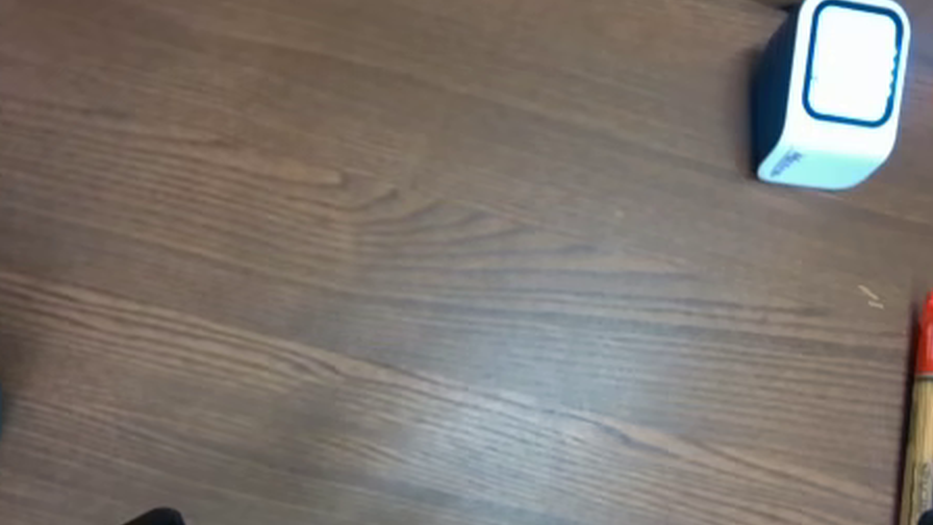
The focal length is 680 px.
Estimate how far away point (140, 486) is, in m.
0.401
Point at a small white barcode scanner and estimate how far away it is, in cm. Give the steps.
Position in the image: (829, 80)
Edge pixels: (754, 78), (900, 99)
Size in pixels = sqrt((900 - 754)**2 + (99 - 78)**2) = 148 px
Actual size ~ 10.7 cm
Distance from the camera = focal length * actual size / size in pixels = 680 * 10.7 / 148 = 49.2 cm
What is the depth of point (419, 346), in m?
0.451
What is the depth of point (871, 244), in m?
0.539
